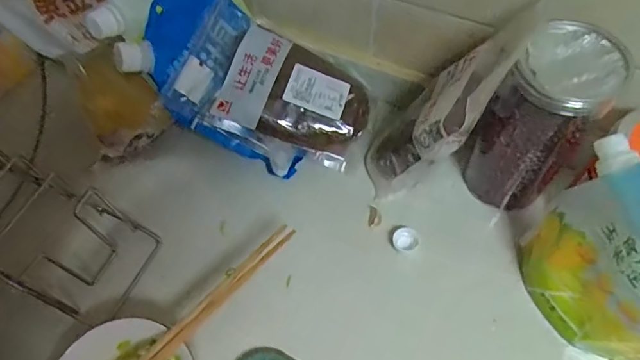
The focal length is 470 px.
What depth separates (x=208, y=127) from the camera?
0.491 meters

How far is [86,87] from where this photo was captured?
19.36 inches

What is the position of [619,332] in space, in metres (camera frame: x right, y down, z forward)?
(0.238, 0.121, 0.374)

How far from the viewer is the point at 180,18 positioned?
49.0 cm

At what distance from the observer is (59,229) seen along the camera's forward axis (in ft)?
1.754

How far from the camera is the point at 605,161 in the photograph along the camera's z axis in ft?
1.068

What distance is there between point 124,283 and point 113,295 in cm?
1.5

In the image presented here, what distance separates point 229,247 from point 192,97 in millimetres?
159

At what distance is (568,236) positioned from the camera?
39.0cm

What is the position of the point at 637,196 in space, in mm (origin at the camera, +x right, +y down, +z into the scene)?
(211, 11, 312)

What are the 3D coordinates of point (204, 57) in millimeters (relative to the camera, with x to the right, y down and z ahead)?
(-121, -127, 491)

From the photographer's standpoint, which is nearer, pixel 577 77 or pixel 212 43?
pixel 577 77

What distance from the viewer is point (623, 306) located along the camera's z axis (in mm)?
358

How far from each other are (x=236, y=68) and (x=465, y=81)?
0.749 ft

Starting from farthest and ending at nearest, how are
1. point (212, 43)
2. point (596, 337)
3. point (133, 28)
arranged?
point (212, 43) > point (133, 28) > point (596, 337)

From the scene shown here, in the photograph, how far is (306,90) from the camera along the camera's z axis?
19.31 inches

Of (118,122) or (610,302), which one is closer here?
(610,302)

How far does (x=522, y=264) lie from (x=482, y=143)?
12.5cm

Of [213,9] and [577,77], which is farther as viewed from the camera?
[213,9]

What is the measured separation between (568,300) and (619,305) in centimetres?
5.1

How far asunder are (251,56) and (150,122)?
5.66 inches

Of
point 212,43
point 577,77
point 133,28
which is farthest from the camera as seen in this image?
point 212,43

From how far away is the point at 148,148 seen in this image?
539 mm
